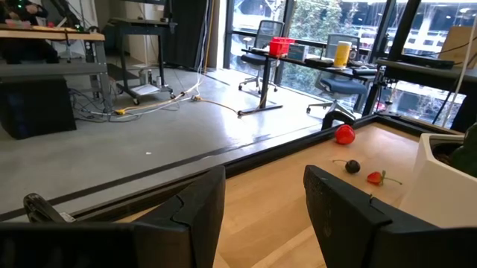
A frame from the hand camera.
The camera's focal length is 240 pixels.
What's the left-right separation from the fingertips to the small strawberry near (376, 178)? right 0.232 m
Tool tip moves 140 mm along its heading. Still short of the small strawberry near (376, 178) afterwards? yes
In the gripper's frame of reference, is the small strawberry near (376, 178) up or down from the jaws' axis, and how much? down 0.162 m
